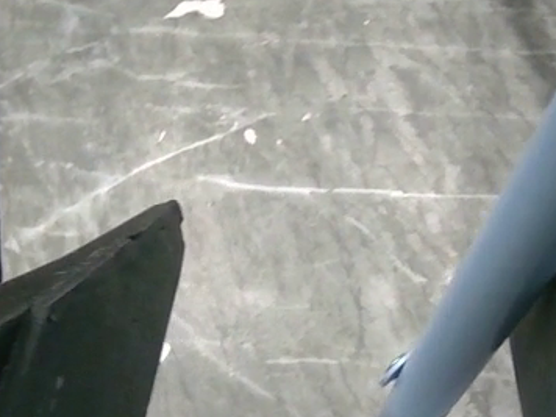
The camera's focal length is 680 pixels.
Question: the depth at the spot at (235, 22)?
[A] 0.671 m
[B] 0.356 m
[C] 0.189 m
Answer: B

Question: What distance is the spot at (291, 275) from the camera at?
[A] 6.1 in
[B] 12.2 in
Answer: B

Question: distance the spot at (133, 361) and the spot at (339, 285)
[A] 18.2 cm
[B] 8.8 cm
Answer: A

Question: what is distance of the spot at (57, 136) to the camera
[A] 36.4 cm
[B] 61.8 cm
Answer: A

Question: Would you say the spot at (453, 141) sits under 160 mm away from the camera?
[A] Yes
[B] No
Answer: B

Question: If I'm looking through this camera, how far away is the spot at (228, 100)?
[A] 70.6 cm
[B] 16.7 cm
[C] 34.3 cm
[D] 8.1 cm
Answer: C

